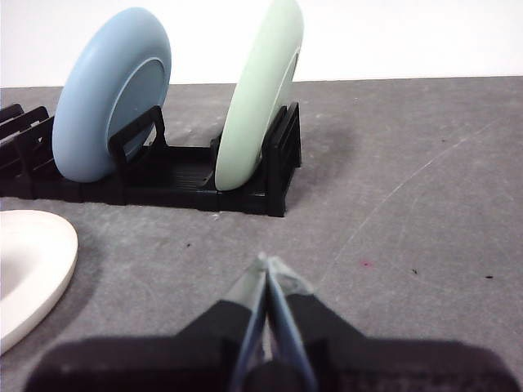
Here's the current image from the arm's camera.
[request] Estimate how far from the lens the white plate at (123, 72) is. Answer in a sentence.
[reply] From the look of it, the white plate at (123, 72) is 340 millimeters from the camera.
